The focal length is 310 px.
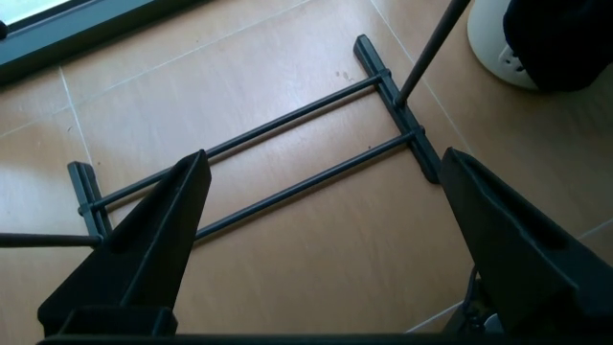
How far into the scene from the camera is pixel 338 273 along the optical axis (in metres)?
0.65

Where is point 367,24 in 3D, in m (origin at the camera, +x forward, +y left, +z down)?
(0.784, -0.164, -0.378)

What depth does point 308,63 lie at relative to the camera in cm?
77.0

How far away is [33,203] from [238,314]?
563 millimetres

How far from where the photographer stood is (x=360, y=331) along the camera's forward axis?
61.3 cm

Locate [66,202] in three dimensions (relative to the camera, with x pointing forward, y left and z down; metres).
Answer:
(0.728, 0.561, 0.070)

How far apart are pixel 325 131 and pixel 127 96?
1.675 feet

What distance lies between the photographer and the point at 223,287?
662 mm

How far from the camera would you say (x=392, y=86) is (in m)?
0.73

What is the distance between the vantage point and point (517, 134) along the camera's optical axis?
69.7 centimetres

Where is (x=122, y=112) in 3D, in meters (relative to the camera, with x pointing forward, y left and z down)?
(0.774, 0.454, -0.152)

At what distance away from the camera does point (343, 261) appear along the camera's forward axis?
0.66 m

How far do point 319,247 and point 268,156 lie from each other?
0.774ft

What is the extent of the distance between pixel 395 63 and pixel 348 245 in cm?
45.1

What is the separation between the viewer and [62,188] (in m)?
0.74

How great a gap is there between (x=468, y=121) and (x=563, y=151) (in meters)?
0.21

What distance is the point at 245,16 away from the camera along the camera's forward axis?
2.672 feet

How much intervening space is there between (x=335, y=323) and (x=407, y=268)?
0.19 meters
